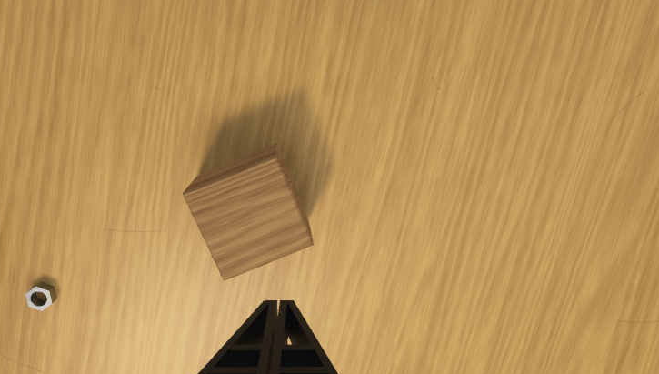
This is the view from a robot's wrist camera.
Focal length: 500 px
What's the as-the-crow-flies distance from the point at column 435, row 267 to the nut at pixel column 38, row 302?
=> I get 227 mm.
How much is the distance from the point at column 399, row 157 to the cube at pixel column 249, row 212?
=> ~96 mm
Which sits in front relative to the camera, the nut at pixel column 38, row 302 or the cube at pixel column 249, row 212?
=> The cube is nearer the lens.
